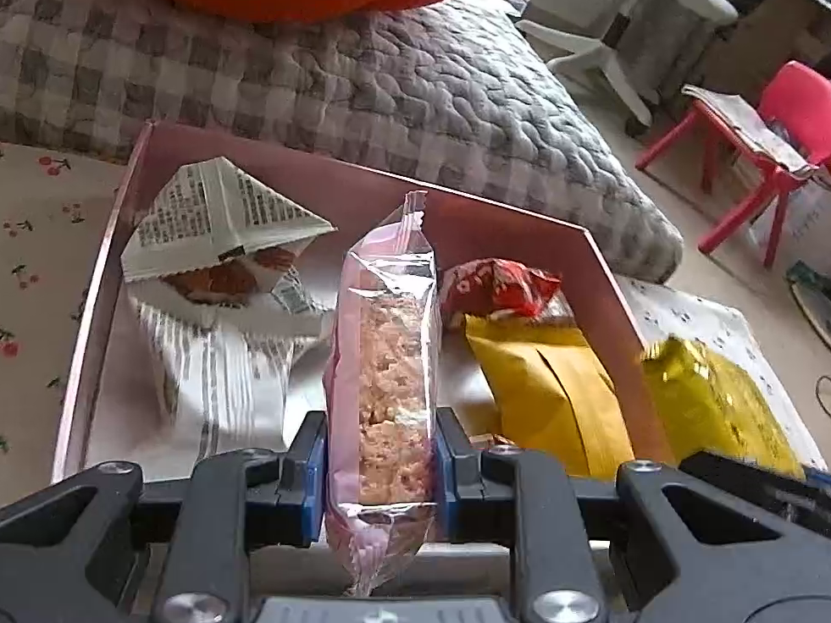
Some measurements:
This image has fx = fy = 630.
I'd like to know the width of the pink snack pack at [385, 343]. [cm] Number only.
2.3
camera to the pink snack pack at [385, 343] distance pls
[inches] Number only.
5.5
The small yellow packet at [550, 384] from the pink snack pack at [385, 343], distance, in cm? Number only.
14.2
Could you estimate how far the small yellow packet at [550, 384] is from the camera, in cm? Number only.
25.9
